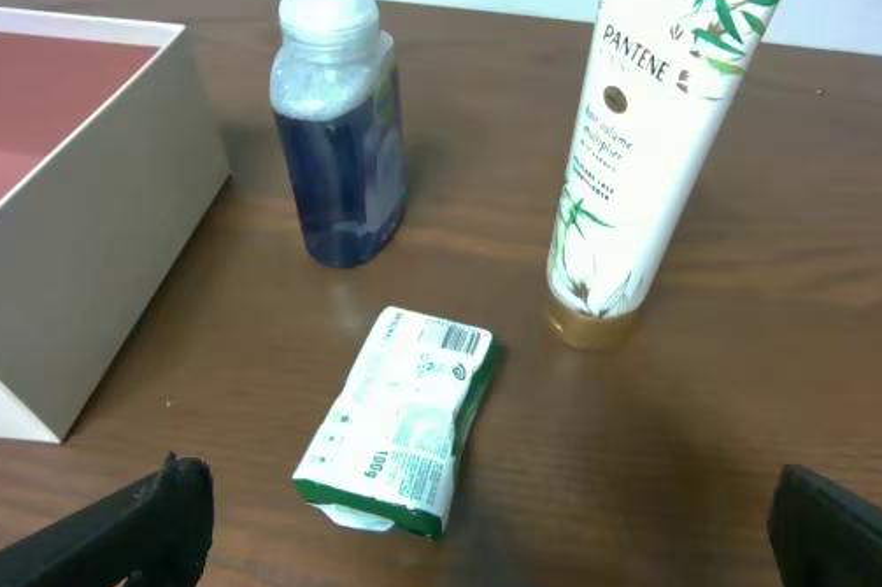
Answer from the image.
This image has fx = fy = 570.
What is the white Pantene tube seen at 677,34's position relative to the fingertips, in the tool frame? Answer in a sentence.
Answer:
Shift 5.5 cm to the right, 7.3 cm up and 11.1 cm forward.
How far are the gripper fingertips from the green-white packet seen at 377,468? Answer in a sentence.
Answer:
I'd put it at 11.2 cm.
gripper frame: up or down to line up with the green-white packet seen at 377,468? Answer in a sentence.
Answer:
For pointing at the green-white packet seen at 377,468, the required vertical shift in the gripper's own frame is down.
